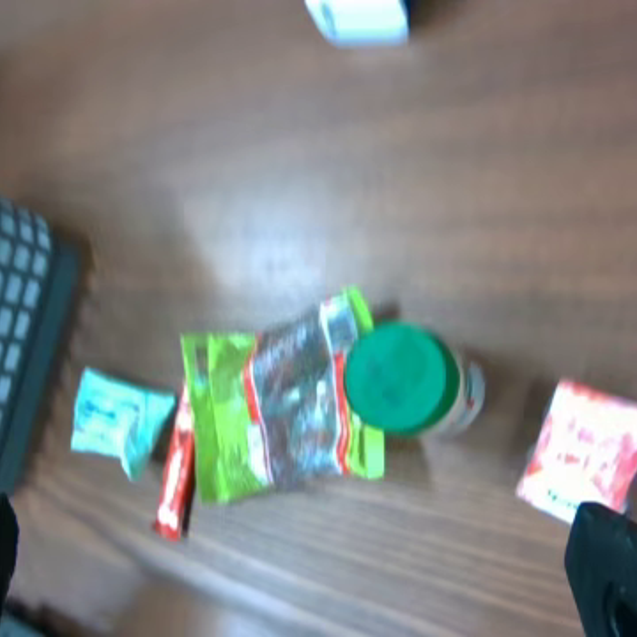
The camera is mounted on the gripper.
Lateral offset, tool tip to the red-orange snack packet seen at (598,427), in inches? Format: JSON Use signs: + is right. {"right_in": 6.7}
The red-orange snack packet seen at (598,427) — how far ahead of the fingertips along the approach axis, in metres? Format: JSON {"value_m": 0.196}
